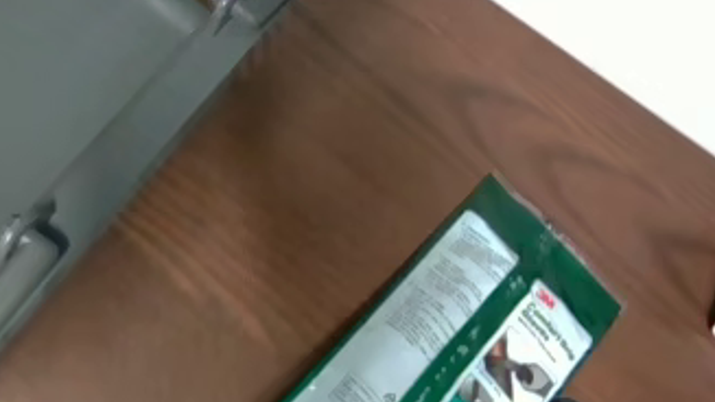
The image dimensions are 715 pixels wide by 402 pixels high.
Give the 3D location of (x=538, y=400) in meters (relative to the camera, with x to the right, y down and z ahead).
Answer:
(0.120, 0.135, 0.507)

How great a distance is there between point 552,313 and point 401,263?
4.45 inches

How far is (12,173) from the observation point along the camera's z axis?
1.428ft

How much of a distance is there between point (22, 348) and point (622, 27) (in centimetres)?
49.7

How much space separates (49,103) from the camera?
1.497 ft

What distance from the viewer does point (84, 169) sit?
19.4 centimetres

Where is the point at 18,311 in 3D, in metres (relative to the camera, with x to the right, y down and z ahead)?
(-0.090, 0.030, 0.178)

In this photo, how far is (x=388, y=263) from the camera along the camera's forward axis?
0.514 meters

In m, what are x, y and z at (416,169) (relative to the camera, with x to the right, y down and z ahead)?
(0.042, -0.024, 0.545)

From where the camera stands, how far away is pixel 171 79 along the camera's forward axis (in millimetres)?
211

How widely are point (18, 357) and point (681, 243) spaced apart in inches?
19.67

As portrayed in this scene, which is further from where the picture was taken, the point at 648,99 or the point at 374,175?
the point at 648,99

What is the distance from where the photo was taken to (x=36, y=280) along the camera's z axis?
7.03 inches

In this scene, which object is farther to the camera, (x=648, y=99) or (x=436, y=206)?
(x=648, y=99)

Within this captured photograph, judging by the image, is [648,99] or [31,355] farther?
[648,99]

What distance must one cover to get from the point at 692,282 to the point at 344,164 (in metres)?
0.288

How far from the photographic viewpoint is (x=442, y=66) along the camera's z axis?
581mm

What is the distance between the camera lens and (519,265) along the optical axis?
53.5 cm

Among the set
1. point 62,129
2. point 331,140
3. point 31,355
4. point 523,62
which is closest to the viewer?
point 31,355

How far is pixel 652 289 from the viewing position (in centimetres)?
57.9

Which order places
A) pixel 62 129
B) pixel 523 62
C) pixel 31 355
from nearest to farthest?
pixel 31 355 → pixel 62 129 → pixel 523 62

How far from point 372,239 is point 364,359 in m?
0.093

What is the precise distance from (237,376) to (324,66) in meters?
0.241
